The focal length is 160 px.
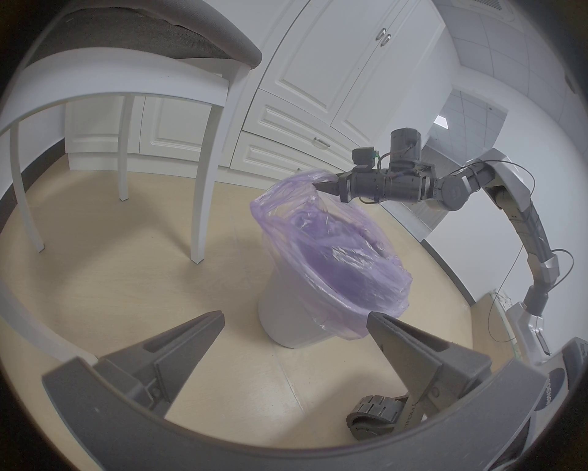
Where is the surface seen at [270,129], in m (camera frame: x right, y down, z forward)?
(-0.102, -0.464, 0.609)

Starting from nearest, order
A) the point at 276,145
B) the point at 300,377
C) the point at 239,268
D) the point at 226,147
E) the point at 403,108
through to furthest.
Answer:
1. the point at 300,377
2. the point at 239,268
3. the point at 226,147
4. the point at 276,145
5. the point at 403,108

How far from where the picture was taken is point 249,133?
23.13 inches

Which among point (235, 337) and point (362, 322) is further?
point (235, 337)

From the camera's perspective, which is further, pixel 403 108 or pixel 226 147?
pixel 403 108

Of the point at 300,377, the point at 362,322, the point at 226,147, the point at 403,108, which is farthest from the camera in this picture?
the point at 403,108

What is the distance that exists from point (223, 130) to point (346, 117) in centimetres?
77.7

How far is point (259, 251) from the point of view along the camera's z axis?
1.625 feet

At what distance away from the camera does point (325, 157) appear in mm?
824

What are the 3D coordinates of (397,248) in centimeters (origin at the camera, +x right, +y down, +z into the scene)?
(86.9, 10.5, 118.7)

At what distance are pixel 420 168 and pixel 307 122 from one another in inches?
24.12

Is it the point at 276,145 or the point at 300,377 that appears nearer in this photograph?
the point at 300,377

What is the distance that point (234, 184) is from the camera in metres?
0.747

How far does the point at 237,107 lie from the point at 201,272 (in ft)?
1.989

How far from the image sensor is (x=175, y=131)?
449mm

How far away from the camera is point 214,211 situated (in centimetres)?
53.8

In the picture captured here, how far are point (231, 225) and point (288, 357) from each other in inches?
16.87

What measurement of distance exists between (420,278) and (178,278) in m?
1.396

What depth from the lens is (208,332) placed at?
0.072 metres

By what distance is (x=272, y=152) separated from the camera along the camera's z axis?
2.284 feet

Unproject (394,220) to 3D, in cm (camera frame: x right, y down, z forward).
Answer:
(145.6, -23.5, 205.4)

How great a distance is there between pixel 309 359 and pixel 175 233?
1.579 feet

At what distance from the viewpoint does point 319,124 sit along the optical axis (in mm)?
666
